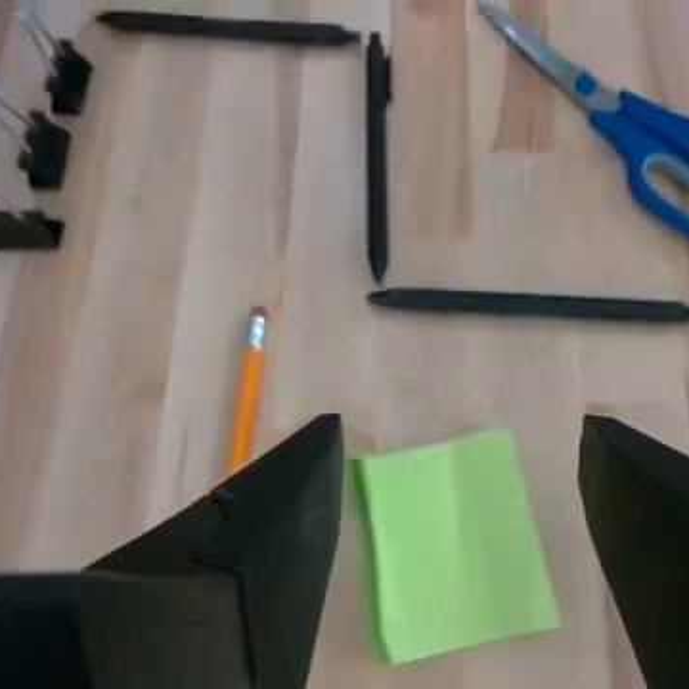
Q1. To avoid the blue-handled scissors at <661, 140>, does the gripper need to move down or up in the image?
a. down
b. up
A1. a

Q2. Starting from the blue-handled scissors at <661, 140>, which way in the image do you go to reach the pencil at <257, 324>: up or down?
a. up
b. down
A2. b

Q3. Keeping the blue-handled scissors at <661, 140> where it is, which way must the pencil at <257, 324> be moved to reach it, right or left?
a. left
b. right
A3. b

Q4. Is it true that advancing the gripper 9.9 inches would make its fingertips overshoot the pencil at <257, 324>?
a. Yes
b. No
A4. a

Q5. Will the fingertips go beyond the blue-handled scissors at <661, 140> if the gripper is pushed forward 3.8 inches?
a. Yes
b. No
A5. b

